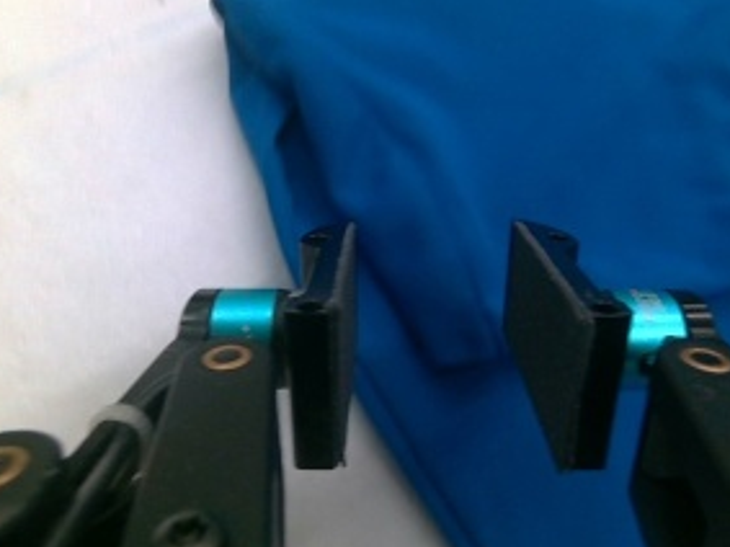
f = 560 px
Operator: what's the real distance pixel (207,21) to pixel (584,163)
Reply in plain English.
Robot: Roughly 11.3 centimetres in a straight line.
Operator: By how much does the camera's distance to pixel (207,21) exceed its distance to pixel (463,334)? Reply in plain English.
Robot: 4.4 centimetres farther.
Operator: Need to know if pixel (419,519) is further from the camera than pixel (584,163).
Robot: No
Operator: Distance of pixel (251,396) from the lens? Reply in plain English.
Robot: It's roughly 6.5 centimetres from the lens.
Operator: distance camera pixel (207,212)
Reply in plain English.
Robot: Its depth is about 13.4 centimetres.
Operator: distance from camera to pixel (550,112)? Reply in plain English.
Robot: It's 15.8 centimetres away.
